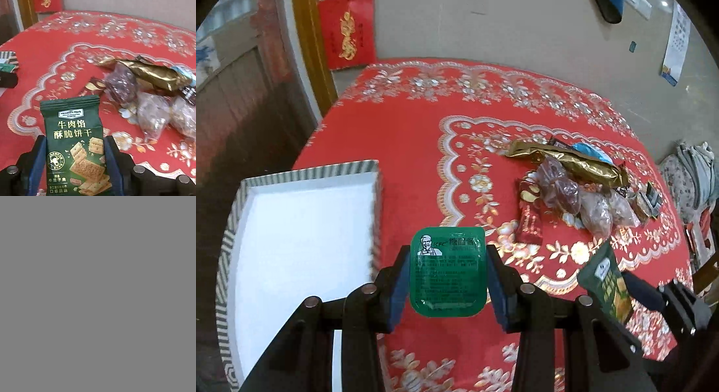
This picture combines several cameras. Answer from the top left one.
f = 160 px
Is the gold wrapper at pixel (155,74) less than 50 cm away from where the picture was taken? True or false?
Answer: true
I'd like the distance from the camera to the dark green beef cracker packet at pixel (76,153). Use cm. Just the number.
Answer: 10.8
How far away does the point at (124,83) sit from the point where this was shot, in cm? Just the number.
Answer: 21.9
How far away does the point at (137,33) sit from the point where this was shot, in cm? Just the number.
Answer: 44.8
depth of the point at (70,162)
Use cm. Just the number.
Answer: 10.4
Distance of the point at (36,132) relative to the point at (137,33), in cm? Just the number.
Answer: 40.4
